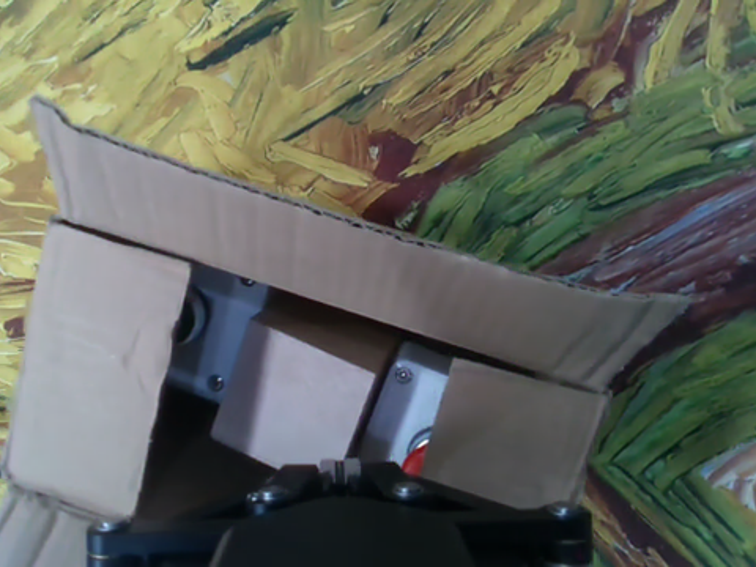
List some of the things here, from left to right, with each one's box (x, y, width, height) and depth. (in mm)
1. white metal device: [167, 265, 102, 137]; 316 mm
2. white metal device: [359, 342, 93, 123]; 312 mm

